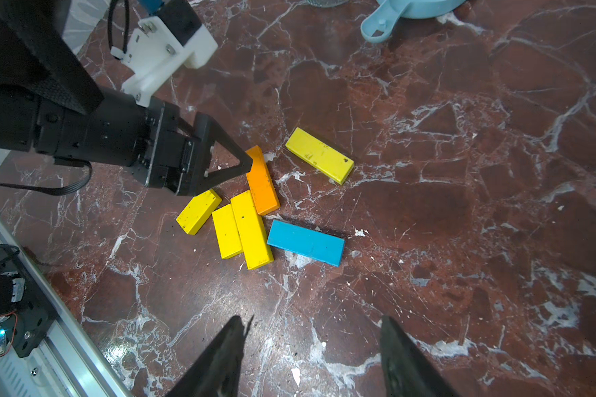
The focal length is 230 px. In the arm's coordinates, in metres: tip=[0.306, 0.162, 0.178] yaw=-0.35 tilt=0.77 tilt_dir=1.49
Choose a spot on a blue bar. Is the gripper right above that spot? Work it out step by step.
Blue bar: at (305, 242)
Going straight down, the gripper lands at: (349, 286)
Offset right in the picture ≈ -0.046 m
Offset up in the picture ≈ 0.045 m
Picture right, in the arm's axes = (cos(yaw), sin(yaw)) = (cos(-0.35), sin(-0.35)) = (0.939, -0.343)
Picture up, in the arm's axes = (-sin(yaw), cos(yaw)) = (0.343, 0.939)
Move = offset right × picture right + offset up × picture up = -0.046 × (0.939, -0.343) + 0.045 × (0.343, 0.939) = (-0.028, 0.058) m
Goal = tip + move = (0.306, 0.162) + (-0.028, 0.058) = (0.278, 0.220) m
Distance to move = √((-0.028)² + 0.058²) = 0.064 m
Lined up (within 0.02 m)? 0.064 ≥ 0.02, so no
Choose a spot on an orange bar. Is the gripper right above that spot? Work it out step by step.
Orange bar: at (262, 180)
Going straight down, the gripper lands at: (349, 286)
Offset right in the picture ≈ -0.106 m
Offset up in the picture ≈ 0.120 m
Picture right, in the arm's axes = (cos(yaw), sin(yaw)) = (cos(-0.35), sin(-0.35)) = (0.939, -0.343)
Picture up, in the arm's axes = (-sin(yaw), cos(yaw)) = (0.343, 0.939)
Move = offset right × picture right + offset up × picture up = -0.106 × (0.939, -0.343) + 0.120 × (0.343, 0.939) = (-0.058, 0.149) m
Goal = tip + move = (0.306, 0.162) + (-0.058, 0.149) = (0.248, 0.311) m
Distance to move = √((-0.058)² + 0.149²) = 0.160 m
Lined up (within 0.02 m)? 0.160 ≥ 0.02, so no
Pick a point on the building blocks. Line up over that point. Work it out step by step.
Building blocks: at (251, 229)
Going straight down, the gripper lands at: (349, 286)
Offset right in the picture ≈ -0.117 m
Offset up in the picture ≈ 0.061 m
Picture right, in the arm's axes = (cos(yaw), sin(yaw)) = (cos(-0.35), sin(-0.35)) = (0.939, -0.343)
Picture up, in the arm's axes = (-sin(yaw), cos(yaw)) = (0.343, 0.939)
Move = offset right × picture right + offset up × picture up = -0.117 × (0.939, -0.343) + 0.061 × (0.343, 0.939) = (-0.089, 0.097) m
Goal = tip + move = (0.306, 0.162) + (-0.089, 0.097) = (0.217, 0.259) m
Distance to move = √((-0.089)² + 0.097²) = 0.132 m
Already lined up (within 0.02 m)? 0.132 ≥ 0.02, so no
